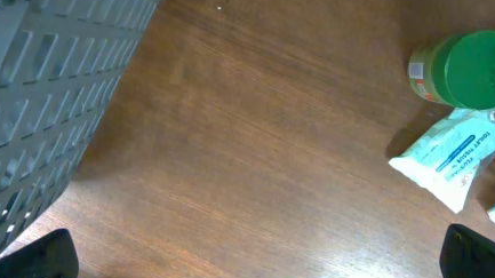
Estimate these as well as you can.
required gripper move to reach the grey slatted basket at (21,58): 10.9cm left, then 2.2cm up, then 9.0cm forward
